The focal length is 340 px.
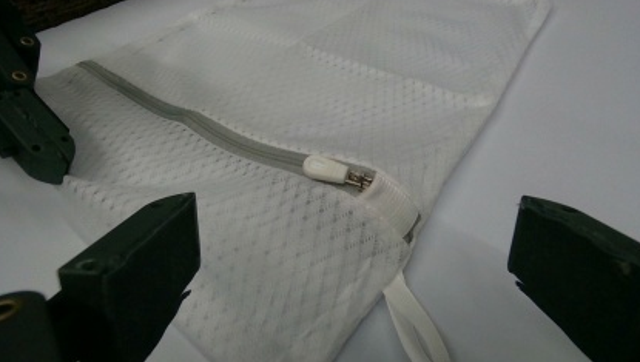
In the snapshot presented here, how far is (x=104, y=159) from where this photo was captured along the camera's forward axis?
193 mm

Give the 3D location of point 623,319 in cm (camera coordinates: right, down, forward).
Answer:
(5.6, 2.6, 6.2)

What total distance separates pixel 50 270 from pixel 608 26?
39.7 centimetres

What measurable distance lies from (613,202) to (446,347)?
0.346 feet

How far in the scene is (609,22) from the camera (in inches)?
10.39

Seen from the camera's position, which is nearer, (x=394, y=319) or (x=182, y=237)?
(x=182, y=237)

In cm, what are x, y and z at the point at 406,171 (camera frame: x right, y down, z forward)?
(4.3, -0.5, 16.8)

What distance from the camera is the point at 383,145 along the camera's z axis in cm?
18.4

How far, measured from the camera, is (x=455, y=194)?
15.9cm

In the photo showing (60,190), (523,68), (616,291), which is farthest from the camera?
(523,68)

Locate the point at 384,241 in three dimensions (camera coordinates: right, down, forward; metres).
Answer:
(0.025, 0.023, 0.131)

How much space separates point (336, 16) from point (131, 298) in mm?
298

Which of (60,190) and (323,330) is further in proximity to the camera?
(60,190)

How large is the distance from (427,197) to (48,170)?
17.8 cm

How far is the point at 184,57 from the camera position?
0.899 ft

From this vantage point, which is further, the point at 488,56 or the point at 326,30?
the point at 326,30

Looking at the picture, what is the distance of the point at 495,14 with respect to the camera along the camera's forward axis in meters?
0.287

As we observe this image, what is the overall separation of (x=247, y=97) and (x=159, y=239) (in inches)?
6.76

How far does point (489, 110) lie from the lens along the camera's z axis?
197mm

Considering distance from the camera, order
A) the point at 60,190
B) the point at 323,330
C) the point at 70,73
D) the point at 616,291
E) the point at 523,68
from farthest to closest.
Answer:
the point at 70,73, the point at 523,68, the point at 60,190, the point at 323,330, the point at 616,291

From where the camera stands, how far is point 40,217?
17.1cm

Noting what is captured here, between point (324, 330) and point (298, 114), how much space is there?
0.137m

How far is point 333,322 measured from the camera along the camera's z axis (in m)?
0.112
